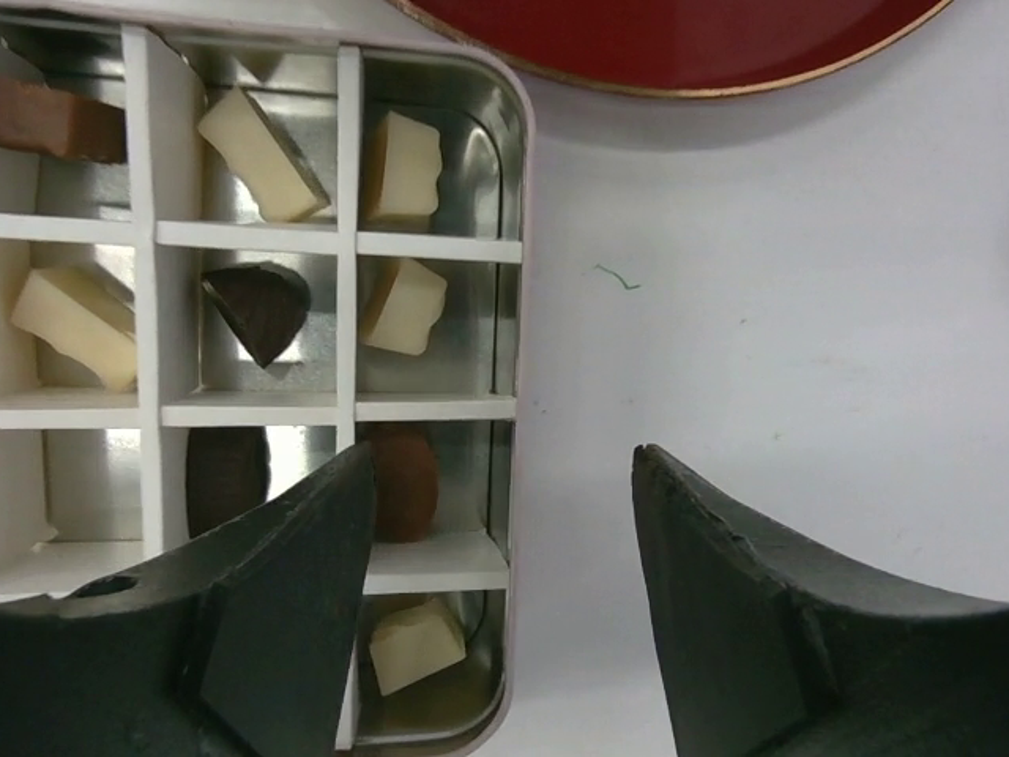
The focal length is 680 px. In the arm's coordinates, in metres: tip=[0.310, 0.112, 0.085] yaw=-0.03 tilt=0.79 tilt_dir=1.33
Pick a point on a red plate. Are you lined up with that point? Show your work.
Red plate: pixel (658, 48)
Going straight down, the gripper lands at: (480, 433)
Offset right in the image ≈ 0.066 m
Offset up in the image ≈ 0.114 m
Image right, in the arm's axes = (cos(yaw), sin(yaw)) = (cos(-0.03), sin(-0.03)) = (1.000, -0.030)
Image up, in the arm's axes = (-sin(yaw), cos(yaw)) = (0.030, 1.000)
Move = offset right × image right + offset up × image up = 0.066 × (1.000, -0.030) + 0.114 × (0.030, 1.000) = (0.069, 0.112) m
Goal = tip + move = (0.310, 0.112) + (0.069, 0.112) = (0.379, 0.224) m
Distance to move = √(0.069² + 0.112²) = 0.132 m
Lined up (within 0.02 m)? 0.132 ≥ 0.02, so no
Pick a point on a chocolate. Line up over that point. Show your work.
Chocolate: pixel (41, 119)
Going straight down, the gripper lands at: (480, 433)
Offset right in the image ≈ -0.102 m
Offset up in the image ≈ 0.077 m
Image right, in the arm's axes = (cos(yaw), sin(yaw)) = (cos(-0.03), sin(-0.03)) = (1.000, -0.030)
Image up, in the arm's axes = (-sin(yaw), cos(yaw)) = (0.030, 1.000)
Move = offset right × image right + offset up × image up = -0.102 × (1.000, -0.030) + 0.077 × (0.030, 1.000) = (-0.100, 0.080) m
Goal = tip + move = (0.310, 0.112) + (-0.100, 0.080) = (0.210, 0.192) m
Distance to move = √((-0.100)² + 0.080²) = 0.128 m
Lined up to begin with (within 0.02 m)? 0.128 ≥ 0.02, so no
